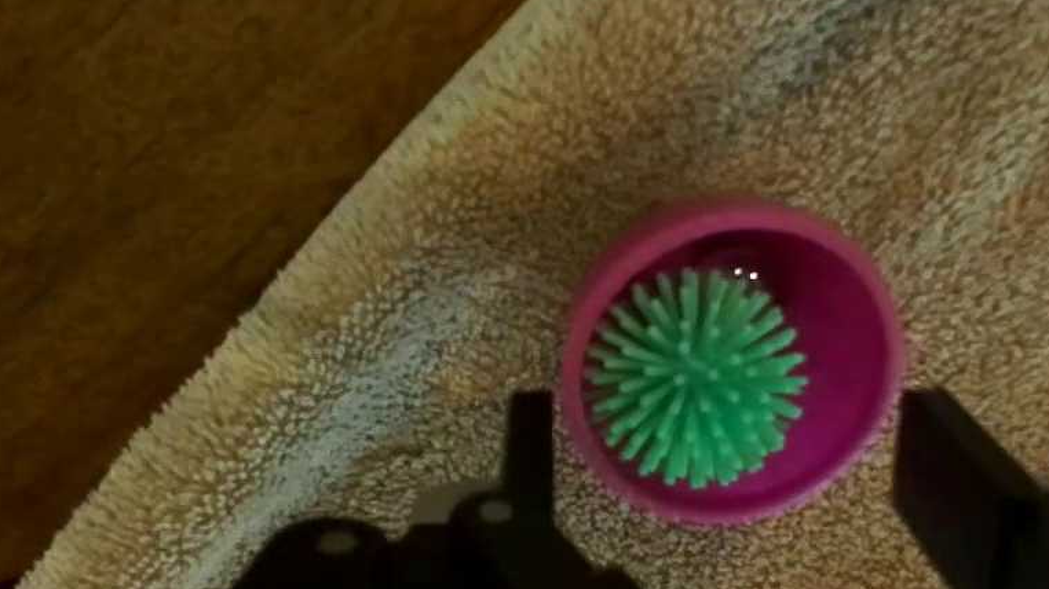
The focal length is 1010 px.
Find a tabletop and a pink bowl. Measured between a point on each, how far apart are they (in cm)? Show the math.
Tabletop: at (6, 156), depth ≈ 18.5 cm
Pink bowl: at (855, 355), depth ≈ 17.6 cm
Offset across the image ≈ 15.7 cm
Depth offset = 18.5 − 17.6 = 0.9 cm
Straight-line distance = √(offset across the image² + depth offset²) = √(15.7² + 0.9²) = 15.7 cm
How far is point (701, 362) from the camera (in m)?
0.171
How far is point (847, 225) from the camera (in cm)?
19.7
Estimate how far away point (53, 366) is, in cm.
20.3
